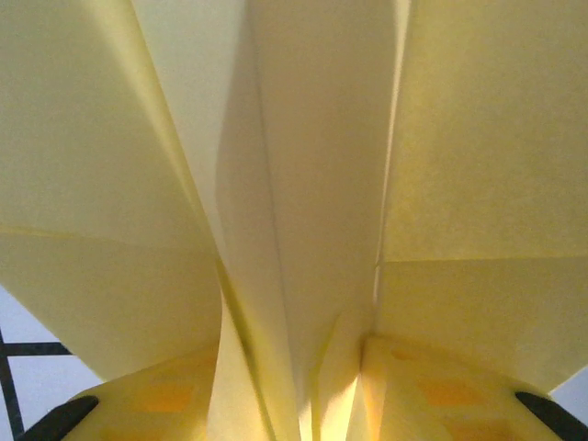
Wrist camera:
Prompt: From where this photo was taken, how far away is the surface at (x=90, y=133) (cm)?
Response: 8.1 cm

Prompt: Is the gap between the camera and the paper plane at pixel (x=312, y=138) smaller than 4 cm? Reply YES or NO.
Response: NO

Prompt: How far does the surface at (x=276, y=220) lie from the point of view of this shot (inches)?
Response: 3.2 in

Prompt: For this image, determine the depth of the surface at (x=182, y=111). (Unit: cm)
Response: 7.8 cm

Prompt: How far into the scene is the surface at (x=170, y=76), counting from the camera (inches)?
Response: 3.0 in

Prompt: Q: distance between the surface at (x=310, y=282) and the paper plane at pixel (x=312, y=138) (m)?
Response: 0.032 m

